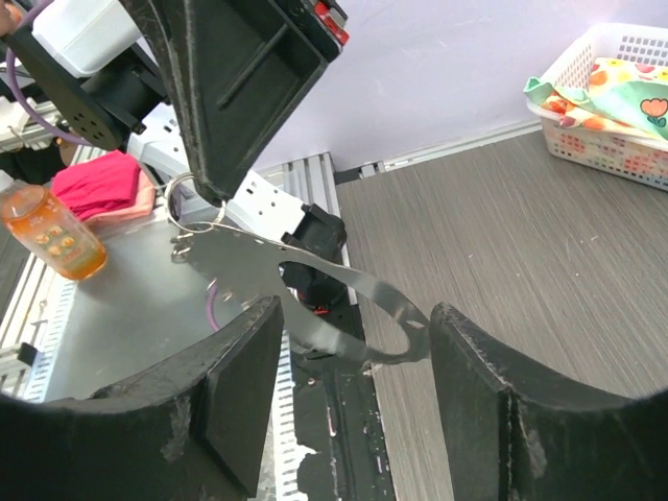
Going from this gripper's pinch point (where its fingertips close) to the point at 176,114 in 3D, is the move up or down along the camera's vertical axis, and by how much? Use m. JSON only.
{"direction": "up", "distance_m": 0.075}

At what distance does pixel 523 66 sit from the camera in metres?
0.754

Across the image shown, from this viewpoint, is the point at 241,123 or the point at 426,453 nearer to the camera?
the point at 241,123

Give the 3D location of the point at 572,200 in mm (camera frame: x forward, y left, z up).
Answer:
(636, -348, 73)

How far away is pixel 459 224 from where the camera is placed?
2.174 ft

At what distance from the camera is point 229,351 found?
9.9 cm

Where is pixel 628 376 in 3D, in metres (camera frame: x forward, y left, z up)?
(0.469, -0.323, -0.138)

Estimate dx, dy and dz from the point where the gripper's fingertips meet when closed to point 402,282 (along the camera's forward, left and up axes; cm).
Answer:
(47.8, -9.0, -2.5)

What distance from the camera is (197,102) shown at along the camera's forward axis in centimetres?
17.5

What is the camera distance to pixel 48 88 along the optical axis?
0.436 meters

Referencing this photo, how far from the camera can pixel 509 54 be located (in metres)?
0.736

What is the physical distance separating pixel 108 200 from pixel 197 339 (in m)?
0.363

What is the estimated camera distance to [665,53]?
66.9 centimetres

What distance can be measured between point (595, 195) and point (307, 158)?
0.492m

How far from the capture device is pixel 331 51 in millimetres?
202

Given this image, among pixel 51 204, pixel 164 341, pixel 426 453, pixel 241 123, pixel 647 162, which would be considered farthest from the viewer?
pixel 51 204

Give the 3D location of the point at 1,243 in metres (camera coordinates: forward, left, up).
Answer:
(2.290, 1.618, 0.033)

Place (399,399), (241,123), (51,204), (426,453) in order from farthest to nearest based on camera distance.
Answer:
(51,204) → (399,399) → (426,453) → (241,123)

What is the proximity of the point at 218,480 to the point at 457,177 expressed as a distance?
69.4 centimetres

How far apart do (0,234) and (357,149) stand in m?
2.275

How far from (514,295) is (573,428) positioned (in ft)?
1.837

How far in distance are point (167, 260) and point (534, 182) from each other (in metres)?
0.607

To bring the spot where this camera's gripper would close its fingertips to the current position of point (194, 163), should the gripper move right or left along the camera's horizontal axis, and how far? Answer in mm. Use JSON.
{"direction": "left", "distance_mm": 60}

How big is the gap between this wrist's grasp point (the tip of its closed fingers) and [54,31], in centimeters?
39.0

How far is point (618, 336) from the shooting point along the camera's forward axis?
49.9 cm

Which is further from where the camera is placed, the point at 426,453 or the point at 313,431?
the point at 313,431

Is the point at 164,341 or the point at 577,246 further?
the point at 164,341
